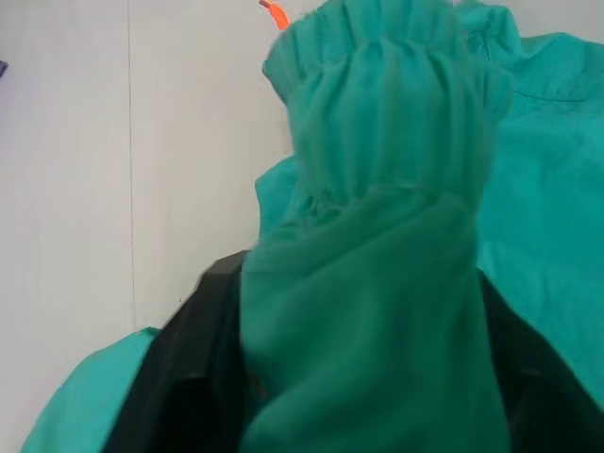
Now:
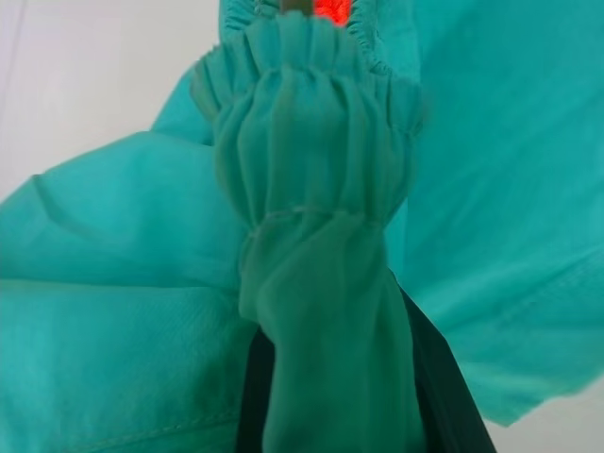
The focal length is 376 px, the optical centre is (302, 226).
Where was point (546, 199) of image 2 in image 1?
out of view
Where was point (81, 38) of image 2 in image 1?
[182, 212]
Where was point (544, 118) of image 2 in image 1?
out of view
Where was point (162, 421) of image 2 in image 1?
out of view
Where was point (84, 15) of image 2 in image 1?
[180, 192]
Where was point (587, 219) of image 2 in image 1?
out of view
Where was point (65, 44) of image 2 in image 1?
[171, 220]
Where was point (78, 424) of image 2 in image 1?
out of view
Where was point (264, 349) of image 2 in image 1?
on the gripper
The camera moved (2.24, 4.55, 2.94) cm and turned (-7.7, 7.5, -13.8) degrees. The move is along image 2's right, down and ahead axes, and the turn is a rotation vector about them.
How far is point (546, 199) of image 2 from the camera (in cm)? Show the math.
Same point in image 1: out of view, so can't triangulate
Estimated depth ≈ 17.2 cm
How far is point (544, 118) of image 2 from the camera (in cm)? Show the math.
Same point in image 1: out of view, so can't triangulate
Estimated depth ≈ 17.1 cm
